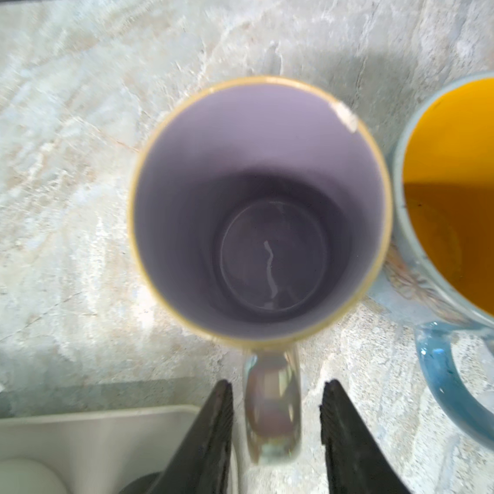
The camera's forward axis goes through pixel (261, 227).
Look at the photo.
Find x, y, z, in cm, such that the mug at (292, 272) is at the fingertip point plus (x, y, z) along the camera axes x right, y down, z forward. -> [1.2, -2.3, 10.2]
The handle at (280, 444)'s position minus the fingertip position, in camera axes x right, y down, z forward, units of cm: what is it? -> [0.2, 1.4, -0.1]
